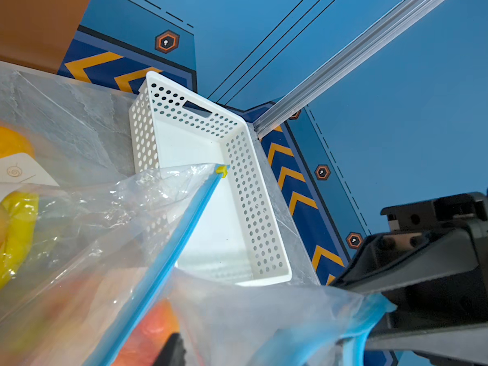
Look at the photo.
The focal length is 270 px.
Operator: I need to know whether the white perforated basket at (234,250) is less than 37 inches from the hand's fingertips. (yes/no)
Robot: yes
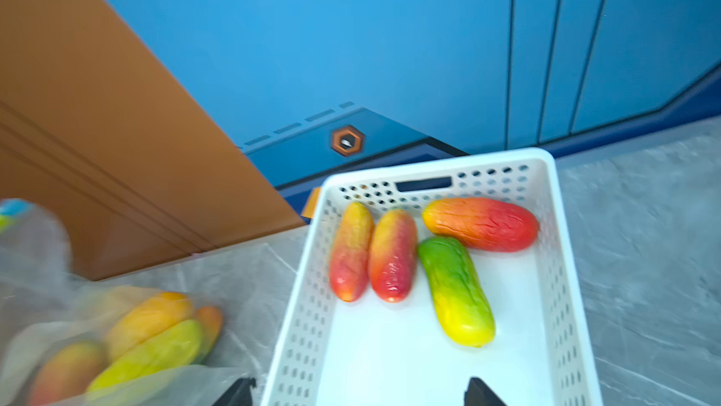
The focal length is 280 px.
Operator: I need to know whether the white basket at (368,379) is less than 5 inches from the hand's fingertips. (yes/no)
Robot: no
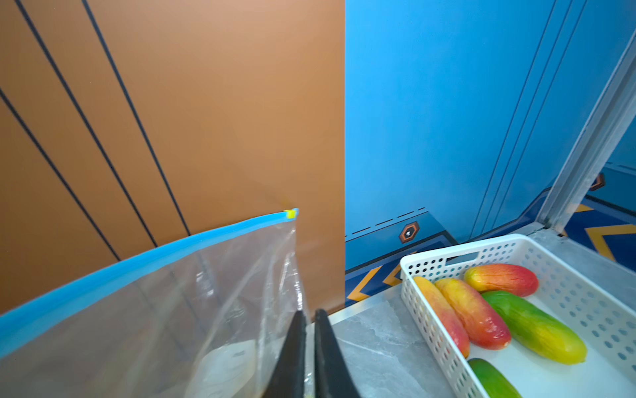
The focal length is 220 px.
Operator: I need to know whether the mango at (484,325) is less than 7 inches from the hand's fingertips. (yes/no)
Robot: no
